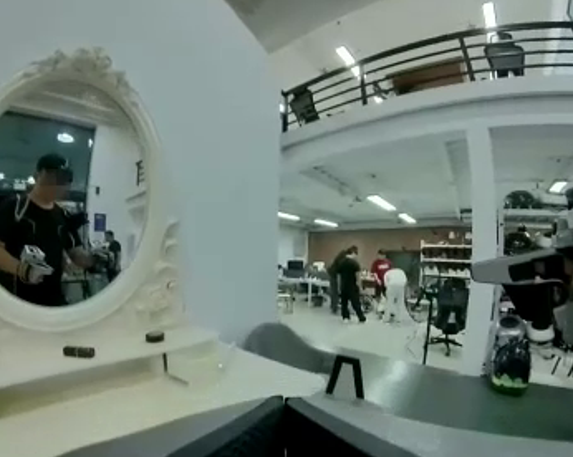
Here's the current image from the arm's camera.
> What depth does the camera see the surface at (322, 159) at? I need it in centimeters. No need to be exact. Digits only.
326
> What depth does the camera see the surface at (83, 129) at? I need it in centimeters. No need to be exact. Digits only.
53
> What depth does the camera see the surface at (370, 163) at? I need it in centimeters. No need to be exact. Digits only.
360
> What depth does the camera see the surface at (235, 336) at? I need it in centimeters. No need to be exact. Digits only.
87
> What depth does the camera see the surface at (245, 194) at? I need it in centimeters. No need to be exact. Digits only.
97
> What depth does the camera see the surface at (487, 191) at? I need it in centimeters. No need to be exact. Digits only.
193
